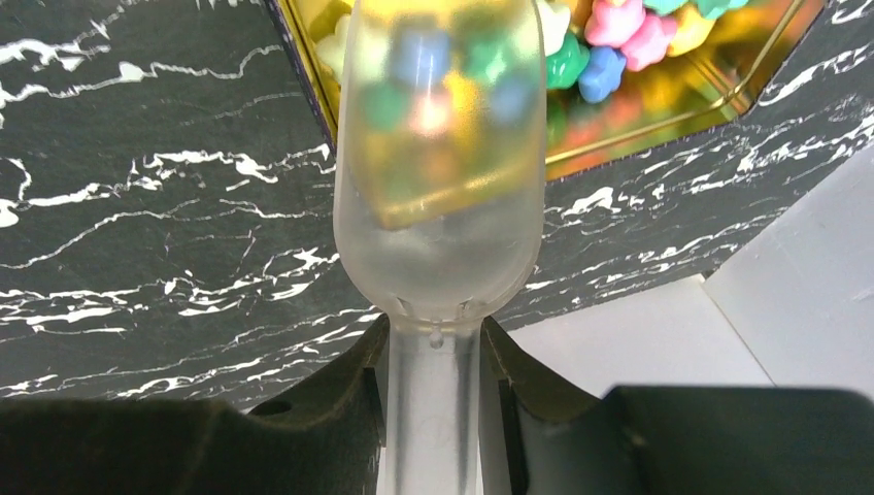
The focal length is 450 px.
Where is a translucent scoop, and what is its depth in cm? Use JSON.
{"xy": [438, 193], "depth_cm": 11.4}
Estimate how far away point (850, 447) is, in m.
0.031
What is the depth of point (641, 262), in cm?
47.1
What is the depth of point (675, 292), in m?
0.620
